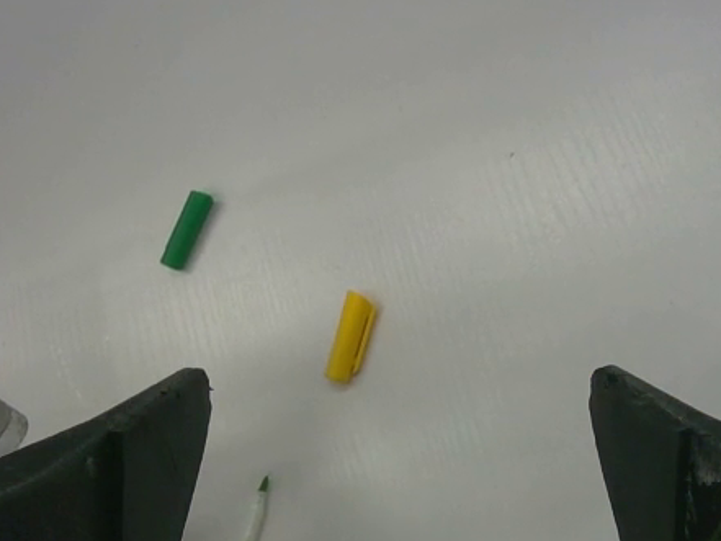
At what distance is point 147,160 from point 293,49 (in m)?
0.099

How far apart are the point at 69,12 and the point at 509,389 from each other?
1.115 feet

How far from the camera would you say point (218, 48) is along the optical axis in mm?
361

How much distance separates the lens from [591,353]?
264mm

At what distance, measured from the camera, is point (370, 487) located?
0.281m

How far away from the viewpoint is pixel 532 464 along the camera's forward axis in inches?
10.28

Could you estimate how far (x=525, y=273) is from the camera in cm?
28.0

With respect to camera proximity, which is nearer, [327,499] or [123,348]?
[327,499]

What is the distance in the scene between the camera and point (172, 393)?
0.129m

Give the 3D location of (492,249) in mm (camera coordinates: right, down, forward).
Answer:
(60, -9, 288)

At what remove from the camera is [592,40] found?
0.967 ft

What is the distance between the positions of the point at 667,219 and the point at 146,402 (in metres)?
0.229

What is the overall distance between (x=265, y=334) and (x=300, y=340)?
0.018m

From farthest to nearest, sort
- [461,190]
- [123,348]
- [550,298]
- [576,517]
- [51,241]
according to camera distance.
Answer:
[51,241]
[123,348]
[461,190]
[550,298]
[576,517]

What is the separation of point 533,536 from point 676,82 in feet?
0.675

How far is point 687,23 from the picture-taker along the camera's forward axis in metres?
0.282

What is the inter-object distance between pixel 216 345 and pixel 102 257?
8.8cm

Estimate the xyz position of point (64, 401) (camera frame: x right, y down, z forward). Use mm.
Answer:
(-155, 69, 342)

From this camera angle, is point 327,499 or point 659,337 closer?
point 659,337

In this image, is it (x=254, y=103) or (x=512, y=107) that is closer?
(x=512, y=107)

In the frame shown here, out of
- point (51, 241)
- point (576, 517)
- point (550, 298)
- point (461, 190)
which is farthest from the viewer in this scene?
point (51, 241)

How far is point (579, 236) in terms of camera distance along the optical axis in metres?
0.276

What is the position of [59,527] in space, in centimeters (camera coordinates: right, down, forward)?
(-4.1, 3.5, 8.7)
